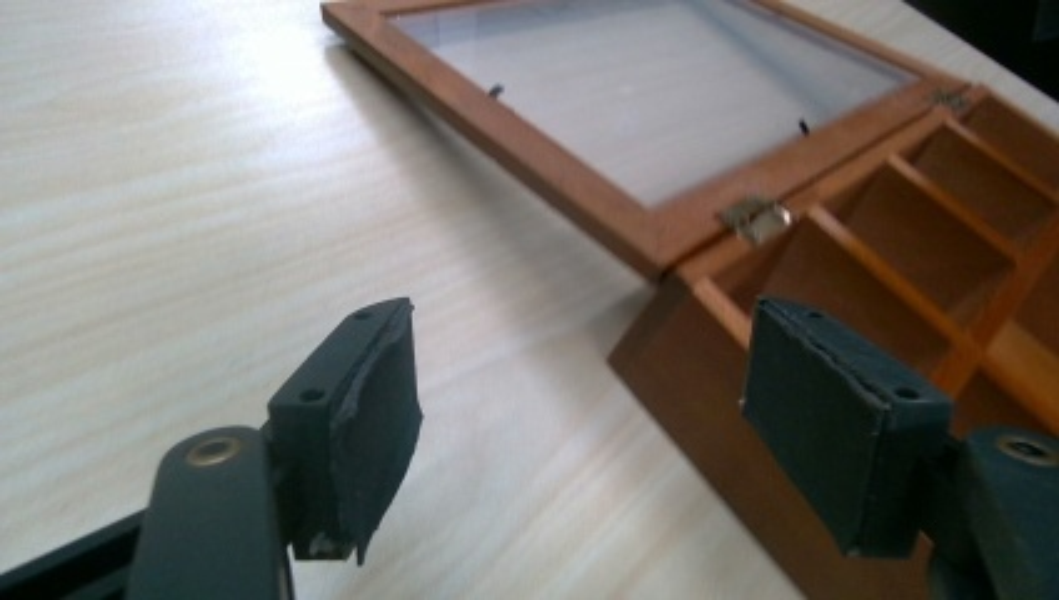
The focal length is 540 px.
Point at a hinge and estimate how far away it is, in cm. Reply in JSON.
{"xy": [760, 218], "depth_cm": 16.9}
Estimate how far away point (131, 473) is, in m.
0.130
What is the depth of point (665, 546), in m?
0.153
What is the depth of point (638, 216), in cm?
16.2
